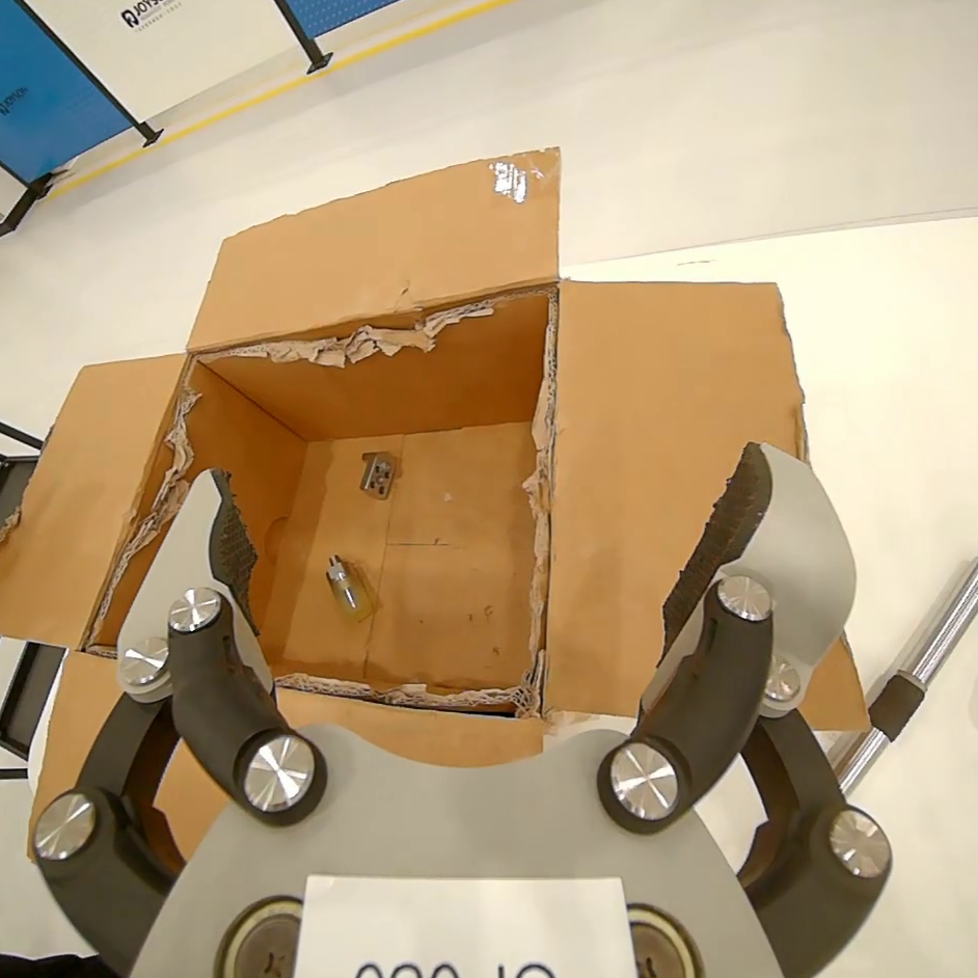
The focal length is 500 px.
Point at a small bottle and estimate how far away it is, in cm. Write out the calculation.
Location: (349, 593)
Edge pixels: (334, 556), (366, 619)
Size in the image = sqrt((366 - 334)^2 + (619 - 556)^2) = 71 px
True size ≈ 5.9 cm
Distance from the camera = focal length * true size / size in the image = 500 * 5.9 / 71 = 41.5 cm
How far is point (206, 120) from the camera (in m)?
2.879
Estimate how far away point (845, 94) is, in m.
1.292
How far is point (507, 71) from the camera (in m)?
1.934
